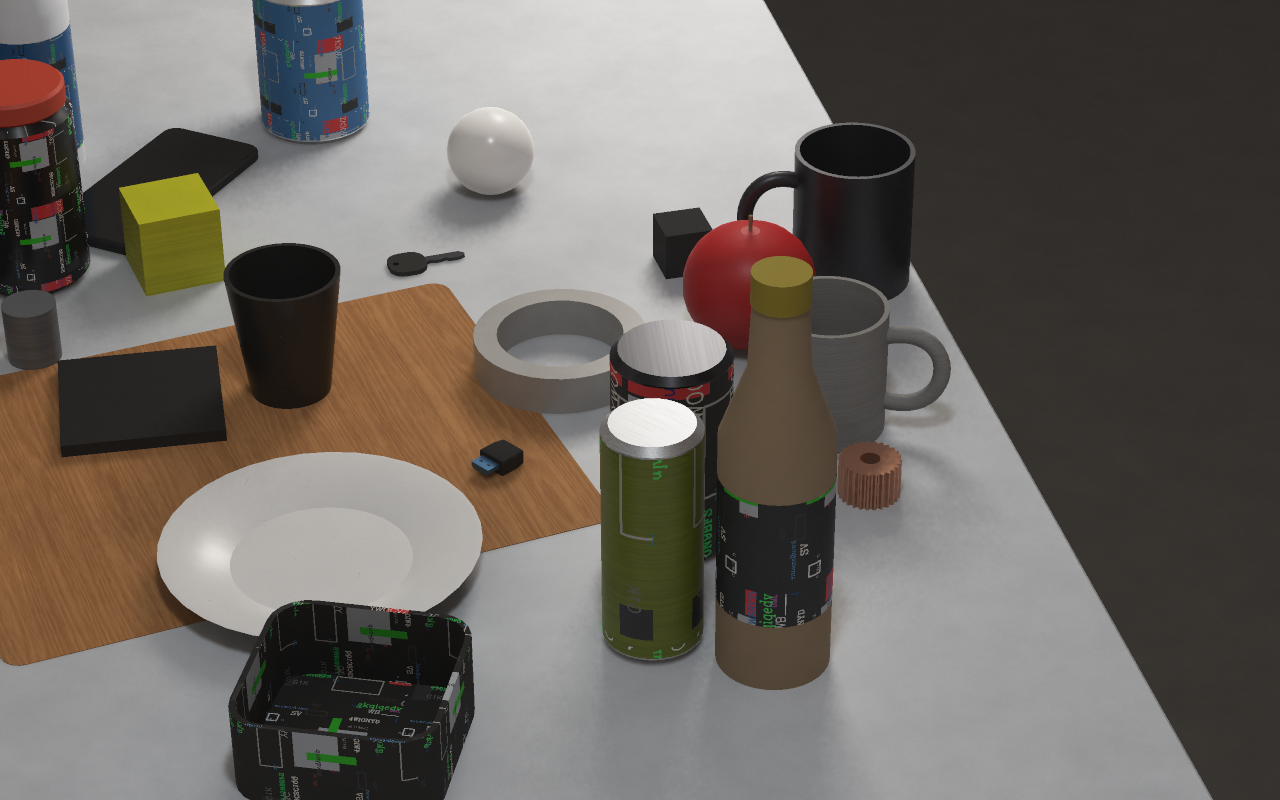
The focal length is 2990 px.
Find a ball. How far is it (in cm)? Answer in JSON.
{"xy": [490, 151], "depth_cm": 194.4}
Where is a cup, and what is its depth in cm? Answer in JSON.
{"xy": [285, 320], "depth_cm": 171.9}
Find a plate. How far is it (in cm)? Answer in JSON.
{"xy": [318, 538], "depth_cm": 164.3}
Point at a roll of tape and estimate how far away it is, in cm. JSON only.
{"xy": [545, 320], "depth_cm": 182.4}
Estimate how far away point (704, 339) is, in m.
1.593
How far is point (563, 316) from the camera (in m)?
1.824
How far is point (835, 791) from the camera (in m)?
1.468
